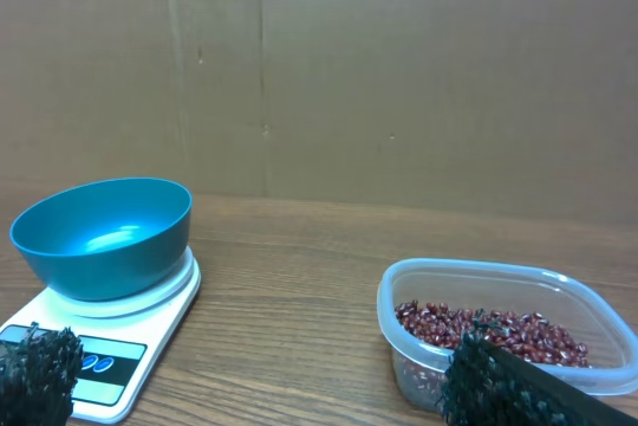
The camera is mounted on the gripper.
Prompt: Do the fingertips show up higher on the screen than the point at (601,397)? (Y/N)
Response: Y

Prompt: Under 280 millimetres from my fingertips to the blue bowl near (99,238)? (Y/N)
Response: N

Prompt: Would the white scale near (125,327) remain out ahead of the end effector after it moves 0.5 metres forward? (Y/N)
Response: N

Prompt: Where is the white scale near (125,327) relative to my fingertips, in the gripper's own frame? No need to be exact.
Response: left: 0.13 metres; down: 0.16 metres; forward: 0.19 metres

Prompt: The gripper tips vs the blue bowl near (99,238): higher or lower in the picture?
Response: lower

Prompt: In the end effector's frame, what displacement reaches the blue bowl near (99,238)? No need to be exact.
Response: left: 0.20 metres; down: 0.14 metres; forward: 0.31 metres

